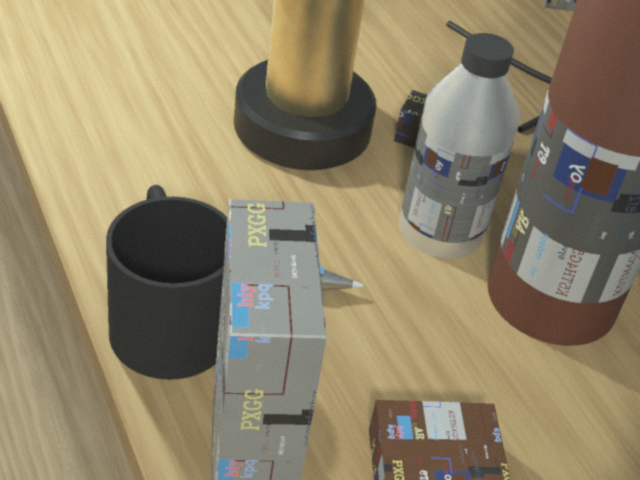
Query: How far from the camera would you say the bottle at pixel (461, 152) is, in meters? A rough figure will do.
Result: 0.66 meters.
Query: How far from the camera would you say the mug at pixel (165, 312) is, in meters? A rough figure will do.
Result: 0.58 meters.
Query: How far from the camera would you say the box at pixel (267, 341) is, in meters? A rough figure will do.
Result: 0.43 meters.
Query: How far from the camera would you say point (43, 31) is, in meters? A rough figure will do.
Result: 0.87 meters.
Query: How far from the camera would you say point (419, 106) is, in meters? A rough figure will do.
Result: 0.80 meters.
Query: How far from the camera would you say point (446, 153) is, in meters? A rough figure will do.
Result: 0.67 meters.
